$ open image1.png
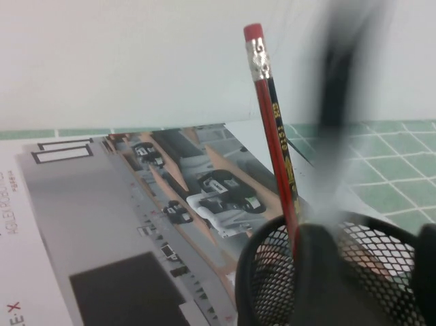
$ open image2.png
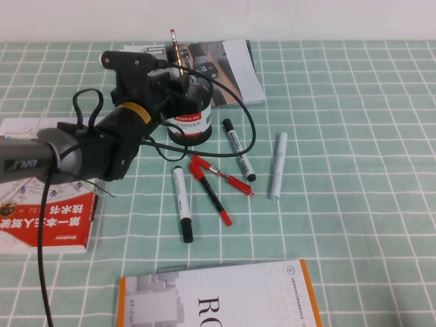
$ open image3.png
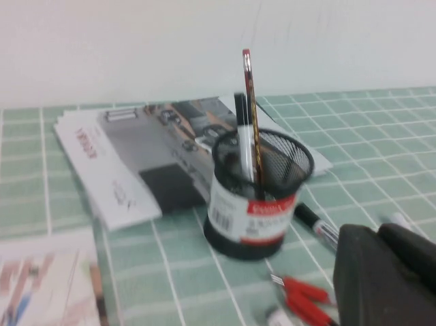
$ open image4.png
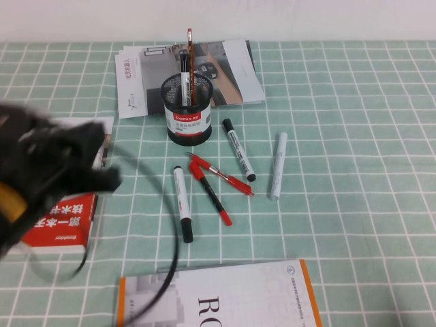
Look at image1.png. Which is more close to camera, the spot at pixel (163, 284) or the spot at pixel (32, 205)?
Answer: The spot at pixel (163, 284)
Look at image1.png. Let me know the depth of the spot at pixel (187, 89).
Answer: Around 436 millimeters
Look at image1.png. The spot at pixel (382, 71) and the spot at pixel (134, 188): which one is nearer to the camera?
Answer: The spot at pixel (134, 188)
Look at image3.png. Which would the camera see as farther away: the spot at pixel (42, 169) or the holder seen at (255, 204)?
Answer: The spot at pixel (42, 169)
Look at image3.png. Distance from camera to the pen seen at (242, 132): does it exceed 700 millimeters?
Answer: Nope
